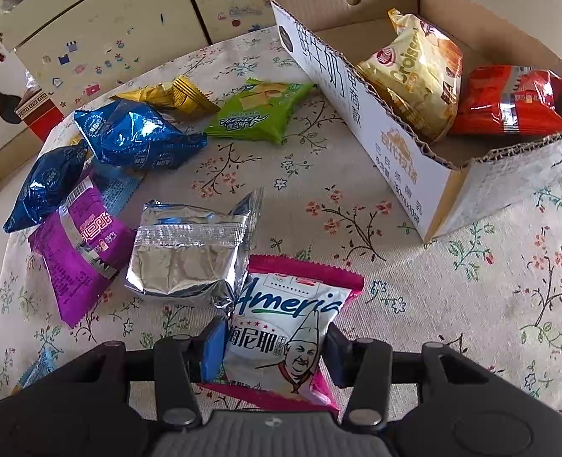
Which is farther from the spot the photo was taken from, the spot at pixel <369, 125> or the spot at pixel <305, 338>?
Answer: spot at pixel <369, 125>
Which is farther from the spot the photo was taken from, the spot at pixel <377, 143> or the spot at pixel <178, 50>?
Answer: spot at pixel <178, 50>
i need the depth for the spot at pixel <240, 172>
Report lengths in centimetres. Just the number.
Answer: 22.2
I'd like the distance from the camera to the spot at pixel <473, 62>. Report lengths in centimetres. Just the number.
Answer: 24.2
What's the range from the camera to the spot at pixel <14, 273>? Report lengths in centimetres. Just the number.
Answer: 23.0
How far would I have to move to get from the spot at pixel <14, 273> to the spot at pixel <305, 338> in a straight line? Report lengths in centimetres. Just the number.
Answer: 31.1
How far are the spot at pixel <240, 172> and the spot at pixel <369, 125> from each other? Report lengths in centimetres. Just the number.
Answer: 9.7
